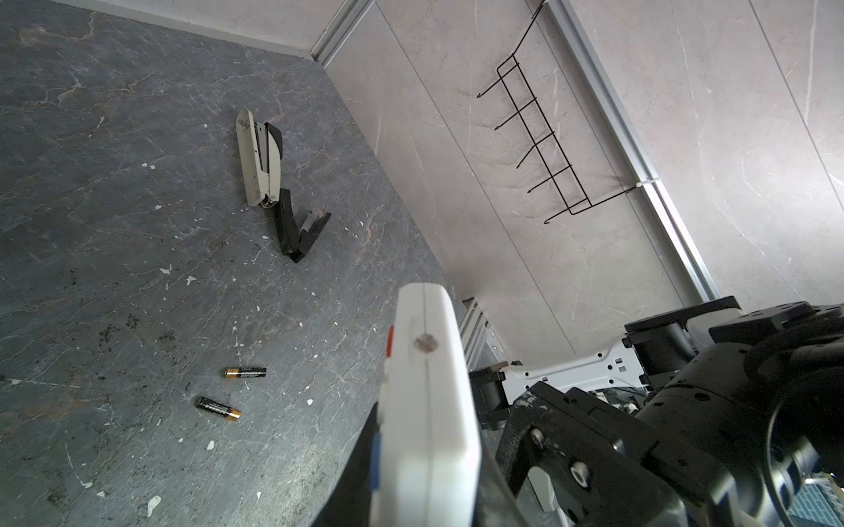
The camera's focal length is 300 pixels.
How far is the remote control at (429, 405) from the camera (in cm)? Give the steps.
Real span ≈ 2.1 cm
Endpoints: (378, 404), (474, 406)
Apparent span = √((474 - 378)² + (406 - 404)²) = 96 px
Distance = focal length × real span / apparent span = 300 × 2.1 / 96 = 6.6 cm
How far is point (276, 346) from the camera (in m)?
0.388
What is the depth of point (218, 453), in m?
0.304
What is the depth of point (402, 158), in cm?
79.2
